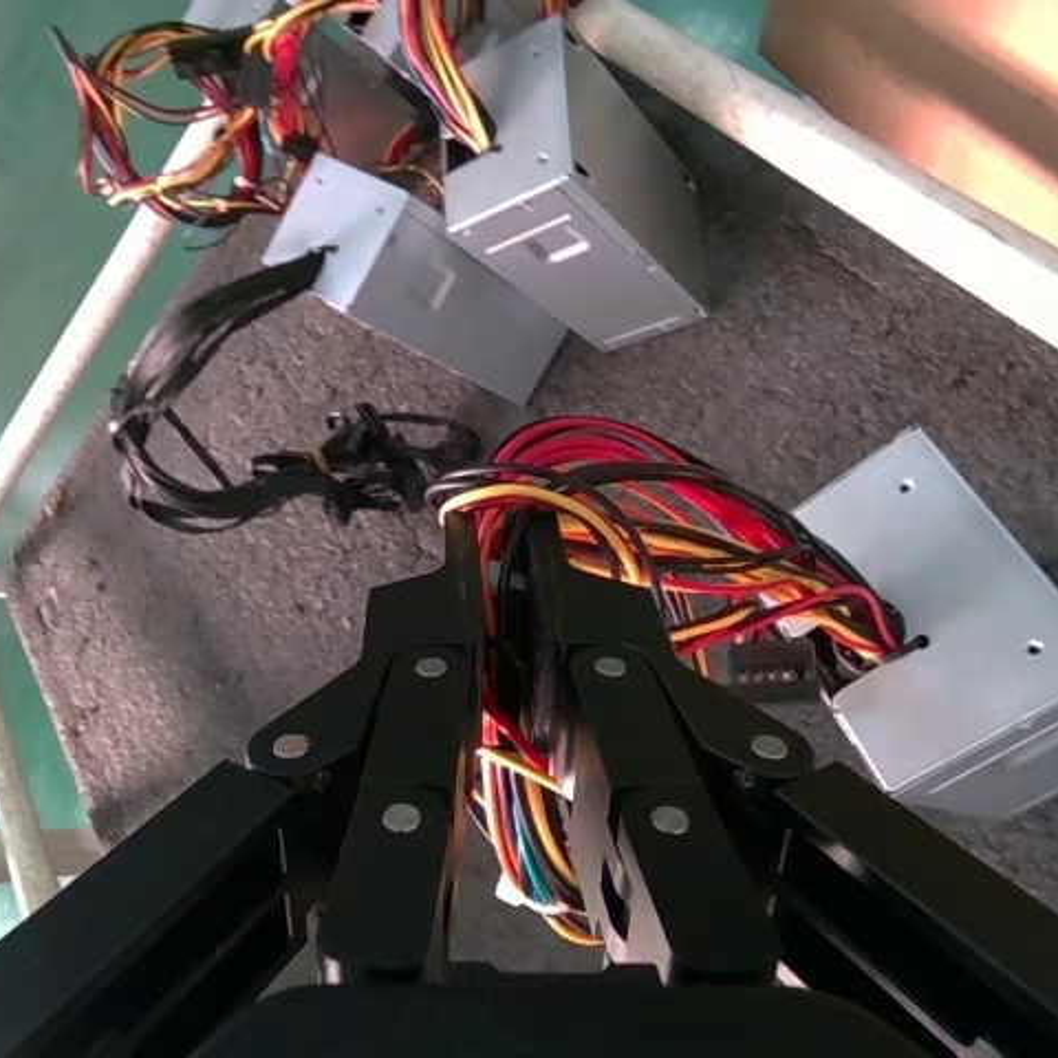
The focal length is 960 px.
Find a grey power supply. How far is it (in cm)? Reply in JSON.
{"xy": [571, 208], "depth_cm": 41.6}
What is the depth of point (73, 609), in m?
0.836
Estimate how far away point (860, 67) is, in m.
0.468
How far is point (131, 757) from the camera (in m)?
0.758
